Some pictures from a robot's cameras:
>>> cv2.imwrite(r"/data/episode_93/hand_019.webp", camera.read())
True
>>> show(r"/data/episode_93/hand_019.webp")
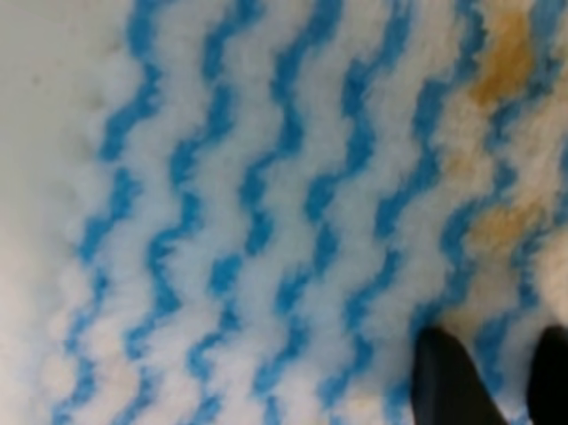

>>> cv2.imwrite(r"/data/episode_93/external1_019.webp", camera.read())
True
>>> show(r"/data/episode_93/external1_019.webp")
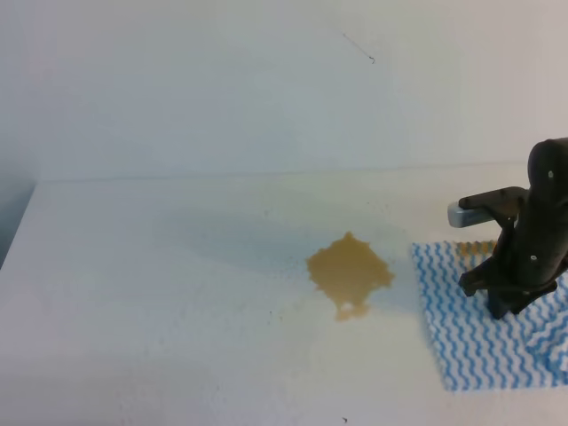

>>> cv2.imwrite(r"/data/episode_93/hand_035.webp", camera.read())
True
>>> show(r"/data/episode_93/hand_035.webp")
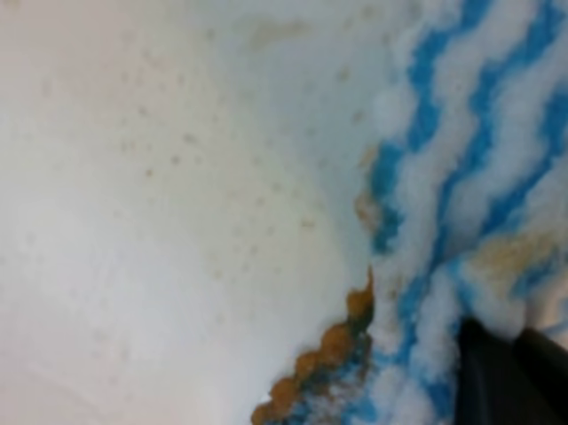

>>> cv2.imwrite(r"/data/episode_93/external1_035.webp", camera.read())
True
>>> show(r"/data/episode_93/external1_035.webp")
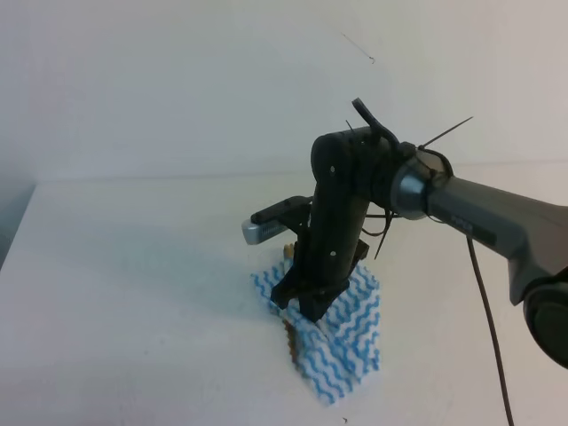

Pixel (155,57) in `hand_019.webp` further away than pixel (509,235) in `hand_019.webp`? no
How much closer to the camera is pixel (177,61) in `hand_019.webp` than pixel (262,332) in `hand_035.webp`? 3.4 cm
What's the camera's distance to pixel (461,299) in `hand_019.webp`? 11.9 cm
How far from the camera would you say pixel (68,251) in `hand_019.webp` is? 10.8 cm
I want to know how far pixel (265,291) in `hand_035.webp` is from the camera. 12.4 cm
